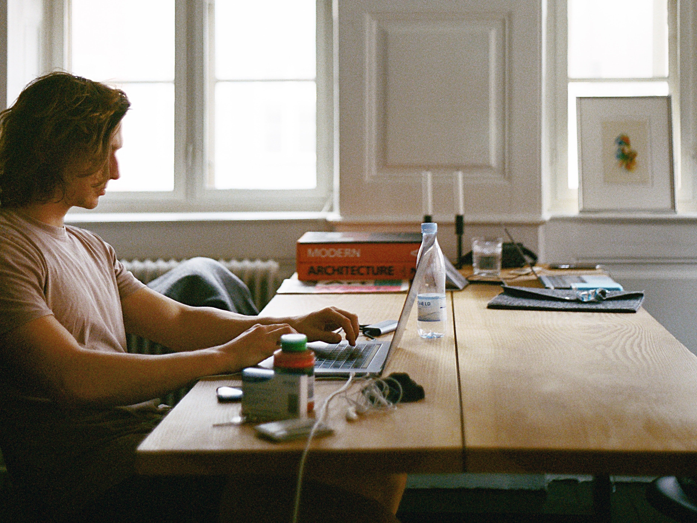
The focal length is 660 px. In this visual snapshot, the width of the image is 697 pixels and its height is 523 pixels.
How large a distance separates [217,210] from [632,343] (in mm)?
1978

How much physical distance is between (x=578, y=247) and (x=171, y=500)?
1.90 metres

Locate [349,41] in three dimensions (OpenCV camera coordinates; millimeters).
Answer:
(5, -822, 2463)

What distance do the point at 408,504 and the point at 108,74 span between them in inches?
84.9

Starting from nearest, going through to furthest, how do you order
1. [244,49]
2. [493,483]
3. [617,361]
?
[617,361] < [493,483] < [244,49]

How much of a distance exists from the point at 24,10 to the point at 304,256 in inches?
65.5

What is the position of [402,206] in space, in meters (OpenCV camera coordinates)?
(0.21, -0.21, 2.50)

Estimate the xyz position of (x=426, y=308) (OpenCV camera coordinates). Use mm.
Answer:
(159, 95, 1349)

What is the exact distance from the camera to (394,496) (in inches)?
49.9

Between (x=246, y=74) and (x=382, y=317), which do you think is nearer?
(x=382, y=317)

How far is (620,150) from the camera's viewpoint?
100 inches

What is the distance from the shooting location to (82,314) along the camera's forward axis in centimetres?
128

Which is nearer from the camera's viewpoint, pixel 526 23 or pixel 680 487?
pixel 680 487

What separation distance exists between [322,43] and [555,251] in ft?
4.30

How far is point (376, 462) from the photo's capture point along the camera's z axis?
0.76 meters

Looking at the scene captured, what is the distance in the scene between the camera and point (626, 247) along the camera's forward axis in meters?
2.51

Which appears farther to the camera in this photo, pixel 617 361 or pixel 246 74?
pixel 246 74

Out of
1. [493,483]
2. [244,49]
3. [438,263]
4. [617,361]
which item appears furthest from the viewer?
[244,49]

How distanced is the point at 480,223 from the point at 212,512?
1596mm

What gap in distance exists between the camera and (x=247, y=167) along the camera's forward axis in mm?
2873

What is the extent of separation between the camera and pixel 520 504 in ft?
7.45

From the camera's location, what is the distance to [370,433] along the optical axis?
2.65 ft

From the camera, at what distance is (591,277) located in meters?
2.04
